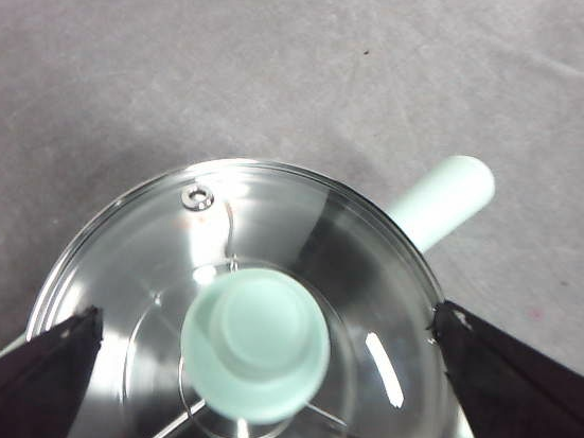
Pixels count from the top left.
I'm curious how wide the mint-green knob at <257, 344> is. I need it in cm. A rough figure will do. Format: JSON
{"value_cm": 5}
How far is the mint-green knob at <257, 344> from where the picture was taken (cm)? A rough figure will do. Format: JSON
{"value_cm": 14}
